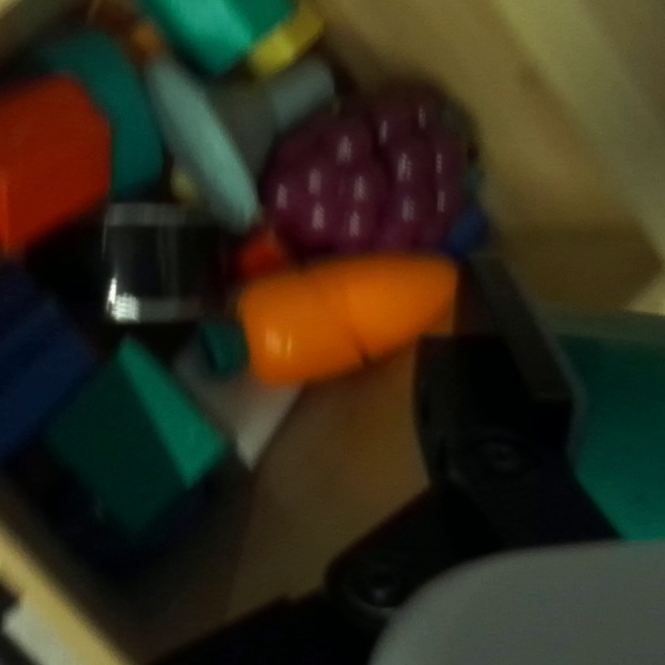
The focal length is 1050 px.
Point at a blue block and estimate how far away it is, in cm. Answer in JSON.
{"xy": [2, 365], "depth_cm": 29.0}
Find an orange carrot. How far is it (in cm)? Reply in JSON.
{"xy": [353, 314], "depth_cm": 31.7}
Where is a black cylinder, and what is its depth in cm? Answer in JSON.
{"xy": [160, 264], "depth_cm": 31.3}
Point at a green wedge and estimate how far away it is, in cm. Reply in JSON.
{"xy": [135, 438], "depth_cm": 29.3}
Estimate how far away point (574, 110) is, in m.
0.244
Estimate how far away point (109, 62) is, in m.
0.318
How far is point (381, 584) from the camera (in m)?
0.102
